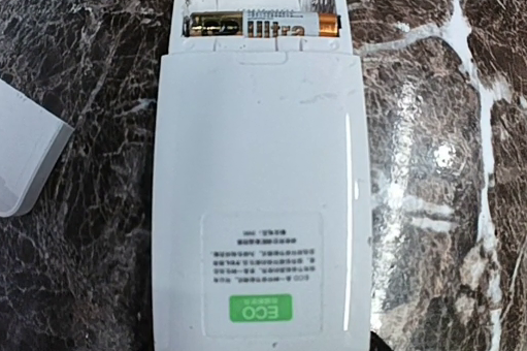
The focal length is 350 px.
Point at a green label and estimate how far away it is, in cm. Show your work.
Position in the image: (248, 308)
Edge pixels: (230, 309), (292, 307)
Apparent size = sqrt((292 - 230)^2 + (309 - 307)^2) = 62 px
True size: about 1.5 cm
Distance = focal length * true size / apparent size = 350 * 1.5 / 62 = 8.5 cm
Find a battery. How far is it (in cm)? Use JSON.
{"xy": [255, 24], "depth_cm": 9.3}
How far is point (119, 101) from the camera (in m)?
0.105
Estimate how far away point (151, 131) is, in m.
0.104
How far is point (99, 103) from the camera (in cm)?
10.5
